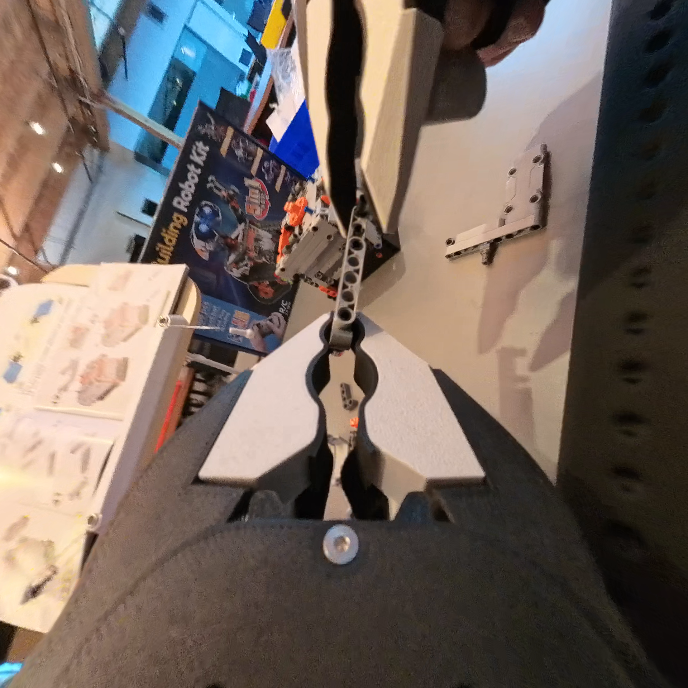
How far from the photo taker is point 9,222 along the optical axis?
475.1cm

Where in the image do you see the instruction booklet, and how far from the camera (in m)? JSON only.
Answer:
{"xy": [67, 372], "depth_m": 0.318}

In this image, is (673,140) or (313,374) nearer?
(313,374)

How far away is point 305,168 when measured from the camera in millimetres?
545

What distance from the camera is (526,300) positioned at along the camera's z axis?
18.5 centimetres

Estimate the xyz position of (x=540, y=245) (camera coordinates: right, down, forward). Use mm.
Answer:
(128, -64, 188)

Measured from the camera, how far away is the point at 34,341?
1.127ft

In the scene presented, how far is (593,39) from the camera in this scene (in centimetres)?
19.9

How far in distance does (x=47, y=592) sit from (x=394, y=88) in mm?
440

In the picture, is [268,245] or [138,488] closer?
[138,488]

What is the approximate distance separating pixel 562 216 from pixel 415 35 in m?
0.149

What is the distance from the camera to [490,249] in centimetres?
21.1

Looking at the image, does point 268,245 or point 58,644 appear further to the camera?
point 268,245

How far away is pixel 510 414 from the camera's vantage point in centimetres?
17.3

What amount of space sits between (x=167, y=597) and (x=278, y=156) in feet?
2.034

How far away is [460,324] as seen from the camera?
0.219 metres

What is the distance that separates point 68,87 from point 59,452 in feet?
24.667

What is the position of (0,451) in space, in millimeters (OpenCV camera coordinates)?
(-337, 105, 283)
